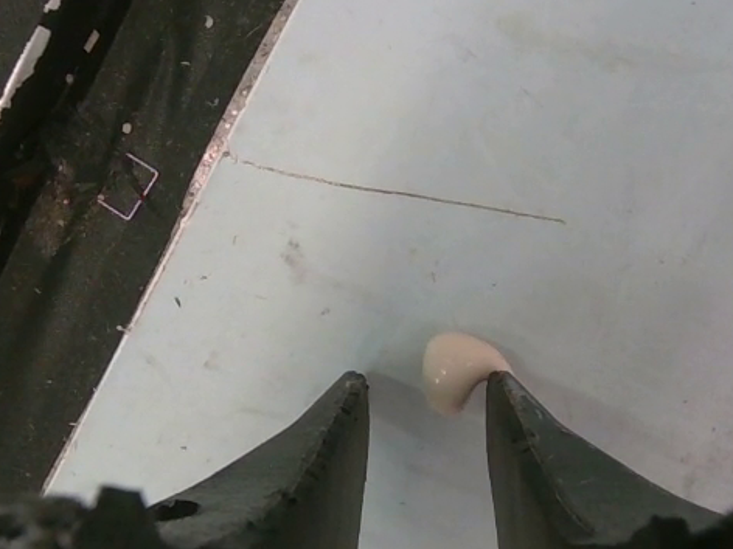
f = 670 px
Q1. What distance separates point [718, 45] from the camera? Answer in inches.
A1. about 5.8 in

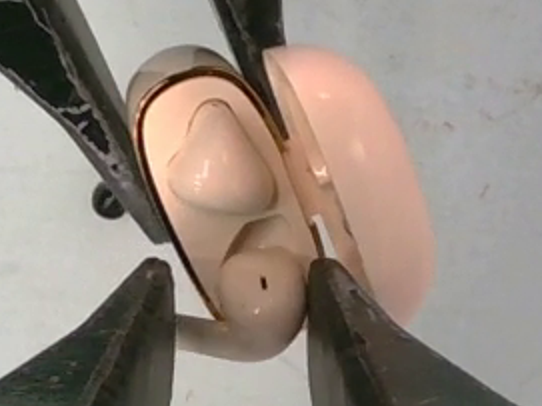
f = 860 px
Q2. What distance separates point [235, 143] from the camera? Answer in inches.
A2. about 5.2 in

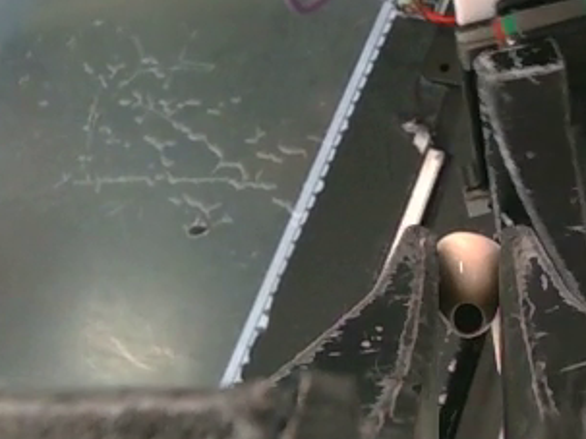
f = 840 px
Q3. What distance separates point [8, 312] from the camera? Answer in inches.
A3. about 23.0 in

